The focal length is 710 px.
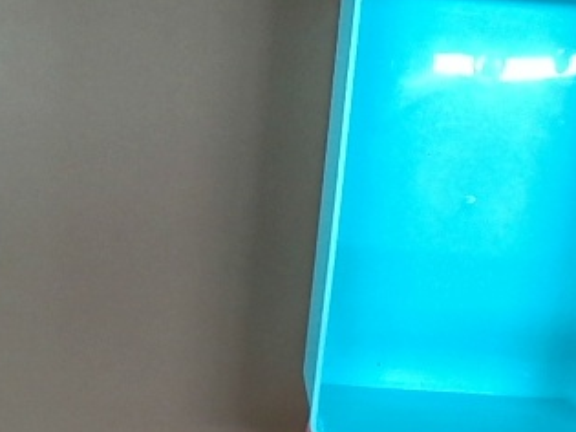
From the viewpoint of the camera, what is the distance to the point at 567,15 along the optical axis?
552 mm

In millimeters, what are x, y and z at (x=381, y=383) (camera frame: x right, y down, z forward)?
(73, 133, 560)

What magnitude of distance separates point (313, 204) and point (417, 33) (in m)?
0.14

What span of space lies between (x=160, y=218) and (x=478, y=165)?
0.787ft

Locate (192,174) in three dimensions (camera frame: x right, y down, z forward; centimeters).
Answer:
(-7.1, -3.0, 52.9)

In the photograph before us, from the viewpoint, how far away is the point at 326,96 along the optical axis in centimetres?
53.6

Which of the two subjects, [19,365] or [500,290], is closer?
[19,365]

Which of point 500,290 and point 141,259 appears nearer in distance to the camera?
point 141,259

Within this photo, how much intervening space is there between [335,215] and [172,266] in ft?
0.49

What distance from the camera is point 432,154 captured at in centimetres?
54.8

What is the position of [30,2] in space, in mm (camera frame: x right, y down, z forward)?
(-183, -151, 505)

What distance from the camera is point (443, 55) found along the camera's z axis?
54.3cm

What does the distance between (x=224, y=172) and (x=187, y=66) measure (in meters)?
0.08

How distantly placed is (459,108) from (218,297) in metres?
0.23

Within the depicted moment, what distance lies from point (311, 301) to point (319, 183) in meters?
0.09

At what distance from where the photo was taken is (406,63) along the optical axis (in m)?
0.54

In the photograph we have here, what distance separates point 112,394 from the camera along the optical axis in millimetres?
533

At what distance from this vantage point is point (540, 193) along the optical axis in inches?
22.10

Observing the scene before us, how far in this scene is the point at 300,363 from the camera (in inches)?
21.70

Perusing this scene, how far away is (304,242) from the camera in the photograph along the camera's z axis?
21.37 inches
